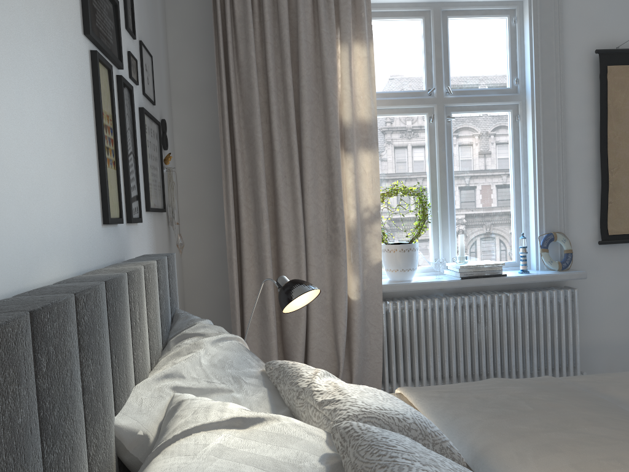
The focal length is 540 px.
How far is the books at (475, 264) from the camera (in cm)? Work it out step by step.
Opposite edges: (446, 265), (504, 262)
Physical span ≈ 33.2 cm
Apparent span = √((504 − 446)² + (265 − 262)²) = 58 px
Distance from the camera = focal length × physical span ÷ apparent span = 540 × 33.2 ÷ 58 = 309.1 cm
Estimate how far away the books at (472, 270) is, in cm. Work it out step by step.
Opposite edges: (447, 270), (502, 269)
Physical span ≈ 31.8 cm
Apparent span = √((502 − 447)² + (270 − 269)²) = 55 px
Distance from the camera = focal length × physical span ÷ apparent span = 540 × 31.8 ÷ 55 = 312.2 cm
